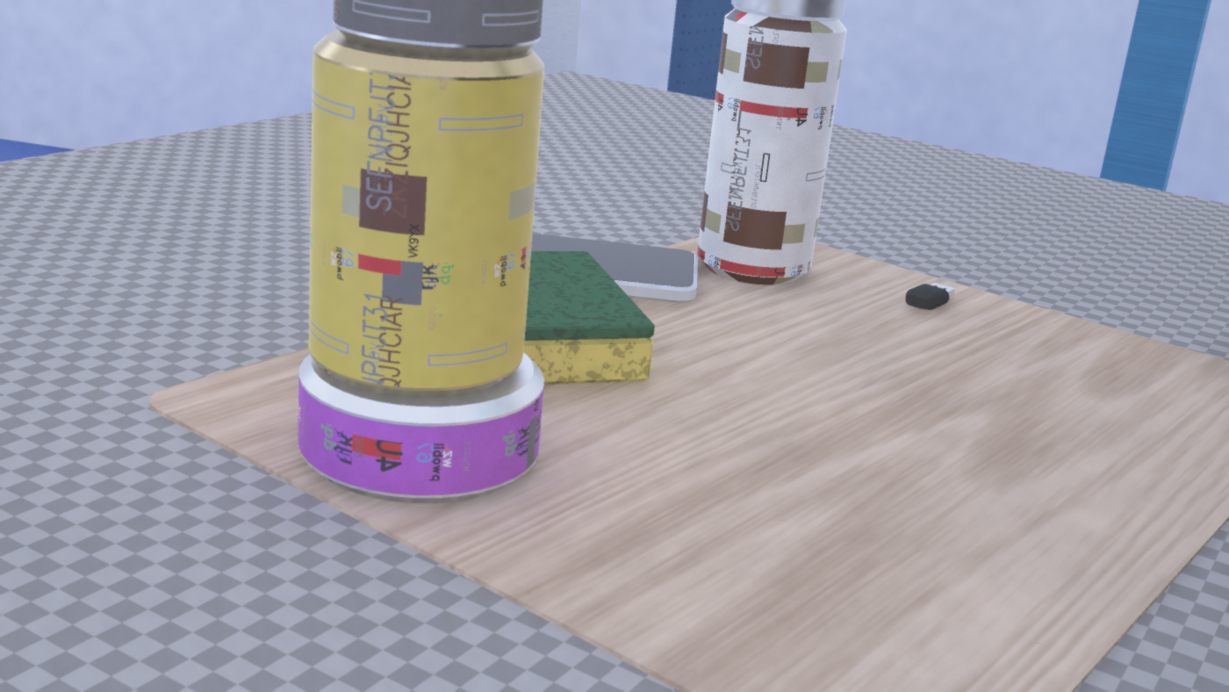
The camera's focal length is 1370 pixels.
Depth comparison between the point at <679, 522> and the jar @ <771, 138>: which is farther? Tell me briefly.
Answer: Farther: the jar @ <771, 138>
Depth comparison between the can @ <420, 217> and the plug @ <929, 296>: which is farther? Tell me briefly.
Answer: Farther: the plug
Depth comparison between the point at <540, 184> and the point at <485, 98>: which is farther? Tell me briefly.
Answer: Farther: the point at <540, 184>
